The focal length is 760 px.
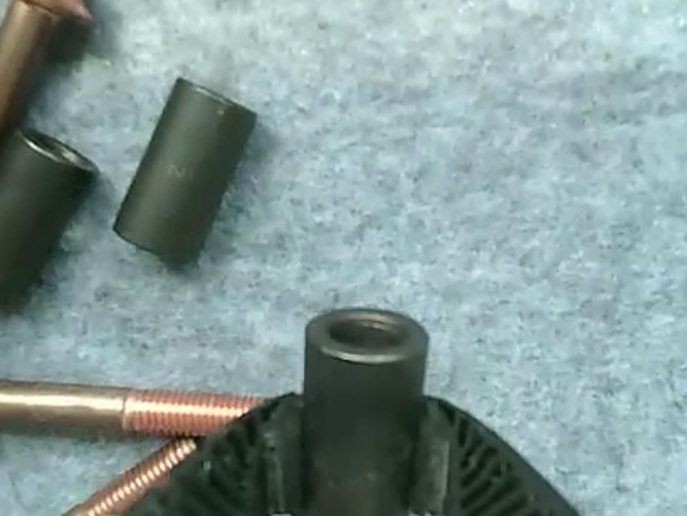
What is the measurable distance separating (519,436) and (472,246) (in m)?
0.044

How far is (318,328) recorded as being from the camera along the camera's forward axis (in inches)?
4.21

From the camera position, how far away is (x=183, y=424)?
166mm

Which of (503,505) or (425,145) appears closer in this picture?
(503,505)

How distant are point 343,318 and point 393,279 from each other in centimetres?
5.2

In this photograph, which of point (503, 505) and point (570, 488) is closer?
point (503, 505)

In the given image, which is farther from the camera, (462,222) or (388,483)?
(462,222)

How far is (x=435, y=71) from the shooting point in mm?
163

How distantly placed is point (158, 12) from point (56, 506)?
0.112 metres

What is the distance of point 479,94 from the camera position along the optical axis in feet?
0.532

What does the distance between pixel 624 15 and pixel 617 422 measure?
8.8 cm

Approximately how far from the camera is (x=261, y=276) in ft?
0.554

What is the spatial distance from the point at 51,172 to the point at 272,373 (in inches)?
2.43

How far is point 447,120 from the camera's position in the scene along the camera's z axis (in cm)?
16.3

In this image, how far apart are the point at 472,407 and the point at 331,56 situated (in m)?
0.083

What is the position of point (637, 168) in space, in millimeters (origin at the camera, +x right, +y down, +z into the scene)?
(63, -19, 160)

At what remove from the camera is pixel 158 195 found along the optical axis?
155 mm

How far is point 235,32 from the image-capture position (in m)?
0.166

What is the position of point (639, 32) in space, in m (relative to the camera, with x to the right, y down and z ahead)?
(0.063, -0.048, 0.158)

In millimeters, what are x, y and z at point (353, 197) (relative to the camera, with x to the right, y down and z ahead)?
(2, -13, 166)

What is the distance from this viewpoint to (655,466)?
0.164 m
